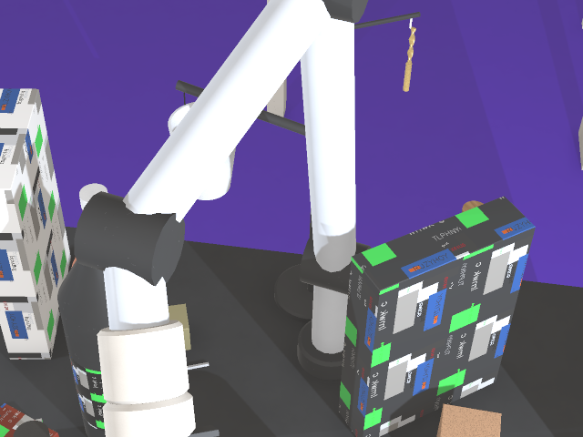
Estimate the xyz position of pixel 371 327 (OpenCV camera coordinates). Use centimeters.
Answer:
(8.4, 11.5, 108.7)

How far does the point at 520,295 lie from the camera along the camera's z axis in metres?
1.406

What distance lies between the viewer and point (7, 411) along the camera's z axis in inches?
40.40

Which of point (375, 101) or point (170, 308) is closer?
point (170, 308)

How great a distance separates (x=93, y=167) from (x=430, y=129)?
100.4cm

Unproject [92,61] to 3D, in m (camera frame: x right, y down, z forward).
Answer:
(-0.641, -0.506, 3.316)

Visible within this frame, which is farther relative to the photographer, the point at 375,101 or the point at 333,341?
the point at 375,101

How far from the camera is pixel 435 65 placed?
3.335 meters

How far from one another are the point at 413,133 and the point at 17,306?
2.002m

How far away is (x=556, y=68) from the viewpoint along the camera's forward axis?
3.332 m

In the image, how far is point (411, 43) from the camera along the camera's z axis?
1072 mm

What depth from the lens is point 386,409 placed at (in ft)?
3.946

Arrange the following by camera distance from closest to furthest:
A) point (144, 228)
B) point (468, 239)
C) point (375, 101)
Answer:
1. point (144, 228)
2. point (468, 239)
3. point (375, 101)

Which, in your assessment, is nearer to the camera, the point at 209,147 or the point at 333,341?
the point at 209,147

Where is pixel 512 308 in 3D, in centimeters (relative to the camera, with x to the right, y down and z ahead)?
(25.7, 10.4, 119.8)

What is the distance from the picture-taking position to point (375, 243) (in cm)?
274.9

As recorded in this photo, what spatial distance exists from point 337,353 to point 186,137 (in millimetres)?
546

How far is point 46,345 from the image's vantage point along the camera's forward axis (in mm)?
1293

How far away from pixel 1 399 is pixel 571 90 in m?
2.421

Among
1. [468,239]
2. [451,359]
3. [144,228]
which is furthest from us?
[451,359]

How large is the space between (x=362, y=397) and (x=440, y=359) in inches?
4.00

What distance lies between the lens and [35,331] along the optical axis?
50.17 inches

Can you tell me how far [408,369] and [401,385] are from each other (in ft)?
0.090
